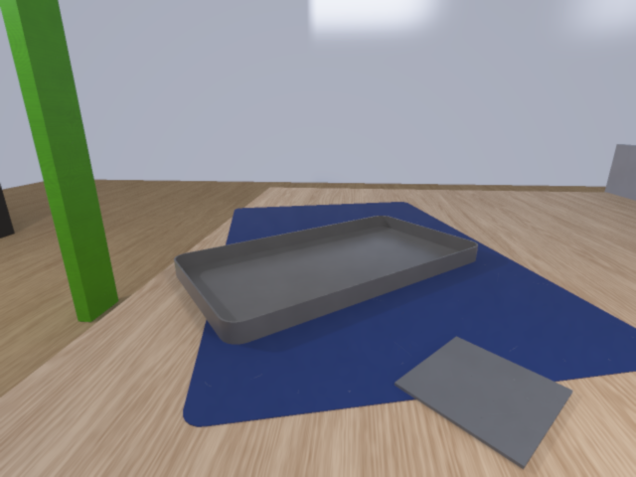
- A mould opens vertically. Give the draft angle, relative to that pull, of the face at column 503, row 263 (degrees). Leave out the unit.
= 90
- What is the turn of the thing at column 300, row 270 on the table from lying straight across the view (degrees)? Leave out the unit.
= 34
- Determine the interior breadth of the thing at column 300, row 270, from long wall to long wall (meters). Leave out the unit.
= 0.213
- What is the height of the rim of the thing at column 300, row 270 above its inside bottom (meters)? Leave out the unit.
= 0.022
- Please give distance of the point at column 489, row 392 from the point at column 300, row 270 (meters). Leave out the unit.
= 0.283
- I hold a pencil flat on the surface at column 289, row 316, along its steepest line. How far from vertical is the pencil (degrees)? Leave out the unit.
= 0
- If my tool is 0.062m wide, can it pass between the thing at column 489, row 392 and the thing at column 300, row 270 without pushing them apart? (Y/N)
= Y
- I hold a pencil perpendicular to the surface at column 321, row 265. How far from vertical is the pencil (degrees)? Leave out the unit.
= 0
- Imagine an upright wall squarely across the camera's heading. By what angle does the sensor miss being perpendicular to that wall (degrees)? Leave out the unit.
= 72
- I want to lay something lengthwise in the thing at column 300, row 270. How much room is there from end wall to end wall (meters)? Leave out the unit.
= 0.397
